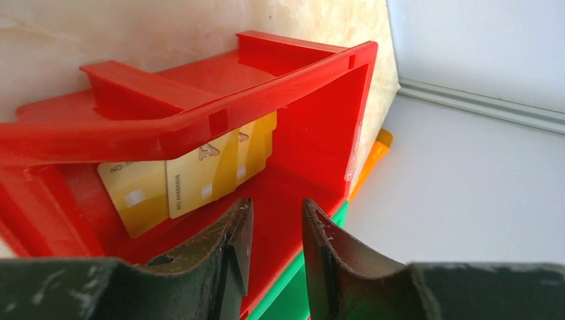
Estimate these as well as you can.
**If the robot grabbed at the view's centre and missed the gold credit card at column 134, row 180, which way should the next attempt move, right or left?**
left

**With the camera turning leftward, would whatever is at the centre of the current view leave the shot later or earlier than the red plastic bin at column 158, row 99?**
earlier

